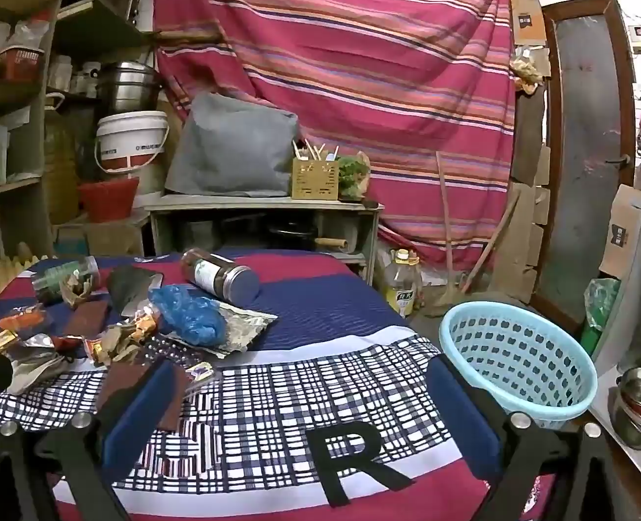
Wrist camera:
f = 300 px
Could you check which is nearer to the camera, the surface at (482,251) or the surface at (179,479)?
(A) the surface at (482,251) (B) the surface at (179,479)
(B) the surface at (179,479)
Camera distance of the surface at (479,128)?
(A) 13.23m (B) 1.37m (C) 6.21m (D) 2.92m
(B) 1.37m
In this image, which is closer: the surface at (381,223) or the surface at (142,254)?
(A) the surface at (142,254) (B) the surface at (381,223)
(A) the surface at (142,254)
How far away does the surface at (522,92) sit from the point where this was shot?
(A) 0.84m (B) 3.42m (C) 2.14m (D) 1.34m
(D) 1.34m
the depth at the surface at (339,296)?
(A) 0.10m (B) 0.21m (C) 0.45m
(C) 0.45m
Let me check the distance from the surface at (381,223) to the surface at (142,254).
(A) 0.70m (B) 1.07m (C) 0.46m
(B) 1.07m
